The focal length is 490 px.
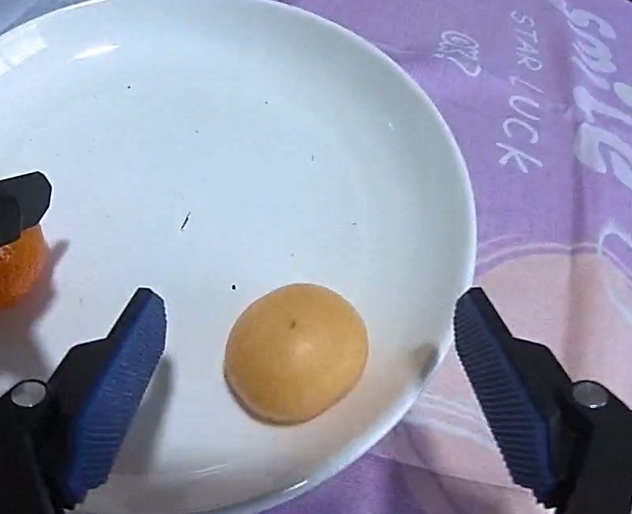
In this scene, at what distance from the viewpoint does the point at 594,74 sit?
0.310m

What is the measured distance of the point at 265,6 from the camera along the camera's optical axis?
9.25 inches

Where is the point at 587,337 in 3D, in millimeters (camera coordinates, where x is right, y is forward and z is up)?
(120, 193, -40)

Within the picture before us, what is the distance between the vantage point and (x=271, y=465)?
133mm

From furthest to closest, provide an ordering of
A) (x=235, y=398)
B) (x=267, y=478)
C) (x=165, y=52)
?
1. (x=165, y=52)
2. (x=235, y=398)
3. (x=267, y=478)

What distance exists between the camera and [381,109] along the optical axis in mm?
217

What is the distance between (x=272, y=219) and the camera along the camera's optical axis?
0.200m

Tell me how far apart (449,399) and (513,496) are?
47 mm

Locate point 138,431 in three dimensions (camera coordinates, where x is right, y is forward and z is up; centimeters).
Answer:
(-5.8, 14.9, -6.0)

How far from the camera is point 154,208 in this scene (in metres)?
0.196

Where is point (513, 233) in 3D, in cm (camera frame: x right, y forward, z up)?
(9.4, 22.1, 0.9)

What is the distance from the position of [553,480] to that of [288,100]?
0.698ft

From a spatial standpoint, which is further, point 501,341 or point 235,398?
point 235,398

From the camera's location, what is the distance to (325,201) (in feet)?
0.679

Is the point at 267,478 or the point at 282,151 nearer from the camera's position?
the point at 267,478

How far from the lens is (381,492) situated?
0.505ft

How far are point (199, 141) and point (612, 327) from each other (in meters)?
0.212

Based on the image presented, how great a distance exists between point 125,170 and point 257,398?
12.1 centimetres

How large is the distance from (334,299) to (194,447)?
0.066 metres

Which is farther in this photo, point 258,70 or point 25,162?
point 258,70

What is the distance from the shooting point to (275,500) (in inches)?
4.68

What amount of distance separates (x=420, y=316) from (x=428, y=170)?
0.066 metres

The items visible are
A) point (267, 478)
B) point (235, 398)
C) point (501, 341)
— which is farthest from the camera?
point (235, 398)
